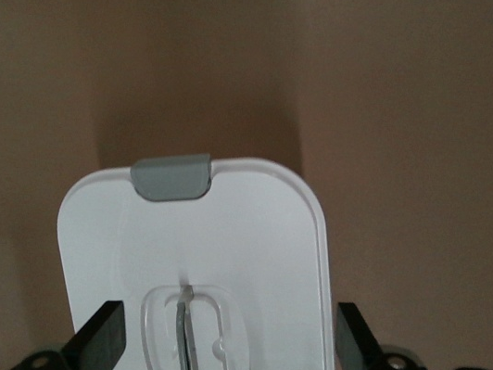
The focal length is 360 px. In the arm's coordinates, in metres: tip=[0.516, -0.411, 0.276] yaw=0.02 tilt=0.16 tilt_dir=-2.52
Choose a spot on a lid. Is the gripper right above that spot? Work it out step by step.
Lid: pixel (259, 238)
Spot straight below the gripper: (260, 236)
Gap right in the picture ≈ 0.000 m
Gap up in the picture ≈ -0.002 m
Picture right, in the arm's axes = (cos(yaw), sin(yaw)) = (cos(0.02), sin(0.02)) = (1.000, 0.020)
Picture up, in the arm's axes = (-sin(yaw), cos(yaw)) = (-0.020, 1.000)
Move = gap right * picture right + gap up * picture up = 0.000 * (1.000, 0.020) + (-0.002) * (-0.020, 1.000) = (0.000, -0.002) m
New position = tip + move = (0.516, -0.411) + (0.000, -0.002) = (0.516, -0.413) m
Length of the move = sqrt(0.000^2 + (-0.002)^2) = 0.002 m
Lined up (within 0.02 m)? 0.002 < 0.02, so yes
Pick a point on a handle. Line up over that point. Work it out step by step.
Handle: pixel (191, 350)
Spot straight below the gripper: (260, 236)
Gap right in the picture ≈ -0.063 m
Gap up in the picture ≈ -0.108 m
Picture right, in the arm's axes = (cos(yaw), sin(yaw)) = (cos(0.02), sin(0.02)) = (1.000, 0.020)
Picture up, in the arm's axes = (-sin(yaw), cos(yaw)) = (-0.020, 1.000)
Move = gap right * picture right + gap up * picture up = -0.063 * (1.000, 0.020) + (-0.108) * (-0.020, 1.000) = (-0.061, -0.109) m
New position = tip + move = (0.516, -0.411) + (-0.061, -0.109) = (0.455, -0.520) m
Length of the move = sqrt((-0.061)^2 + (-0.109)^2) = 0.125 m
Lined up already (within 0.02 m)? 0.125 >= 0.02, so no
